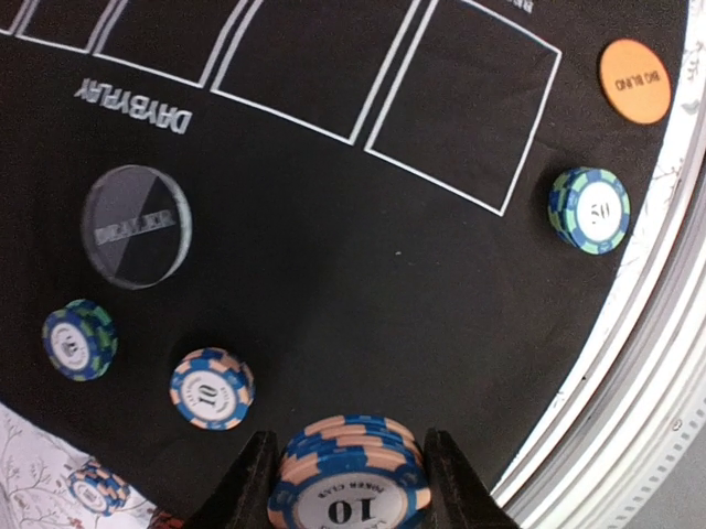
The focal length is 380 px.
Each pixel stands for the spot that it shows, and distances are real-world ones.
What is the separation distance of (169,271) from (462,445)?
0.579 ft

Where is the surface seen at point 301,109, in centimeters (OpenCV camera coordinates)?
(-2.1, -6.7, 15.7)

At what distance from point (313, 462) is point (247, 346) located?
0.110m

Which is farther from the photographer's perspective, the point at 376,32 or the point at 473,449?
the point at 473,449

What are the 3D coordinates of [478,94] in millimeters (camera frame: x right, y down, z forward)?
(60, -77, 157)

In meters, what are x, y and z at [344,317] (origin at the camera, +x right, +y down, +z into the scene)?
(-0.002, 0.027, 0.173)

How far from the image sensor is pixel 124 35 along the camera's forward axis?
147mm

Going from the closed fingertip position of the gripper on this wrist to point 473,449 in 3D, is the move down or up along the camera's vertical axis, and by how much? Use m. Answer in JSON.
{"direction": "down", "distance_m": 0.053}

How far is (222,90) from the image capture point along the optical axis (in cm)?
15.5

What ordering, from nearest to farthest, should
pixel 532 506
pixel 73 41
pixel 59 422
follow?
1. pixel 73 41
2. pixel 59 422
3. pixel 532 506

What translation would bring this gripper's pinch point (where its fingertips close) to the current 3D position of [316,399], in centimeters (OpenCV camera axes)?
(-1.7, 1.8, 8.6)

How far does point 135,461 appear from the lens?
7.33 inches

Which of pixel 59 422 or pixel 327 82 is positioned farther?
pixel 59 422

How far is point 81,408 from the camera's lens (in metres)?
0.180

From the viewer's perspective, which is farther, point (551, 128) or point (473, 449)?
point (473, 449)

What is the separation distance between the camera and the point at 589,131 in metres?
0.160

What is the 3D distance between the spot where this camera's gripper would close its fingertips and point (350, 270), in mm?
89

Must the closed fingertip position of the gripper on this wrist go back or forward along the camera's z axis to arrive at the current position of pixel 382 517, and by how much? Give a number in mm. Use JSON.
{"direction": "back", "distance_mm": 37}

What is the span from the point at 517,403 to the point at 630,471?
0.152 meters

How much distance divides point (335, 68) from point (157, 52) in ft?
0.297

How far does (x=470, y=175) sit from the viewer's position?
164mm

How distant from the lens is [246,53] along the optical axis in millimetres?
152

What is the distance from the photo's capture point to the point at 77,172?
15.8cm

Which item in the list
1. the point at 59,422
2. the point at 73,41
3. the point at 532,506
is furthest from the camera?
the point at 532,506

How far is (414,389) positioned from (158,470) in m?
0.164

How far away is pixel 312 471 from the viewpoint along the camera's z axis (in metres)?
0.072
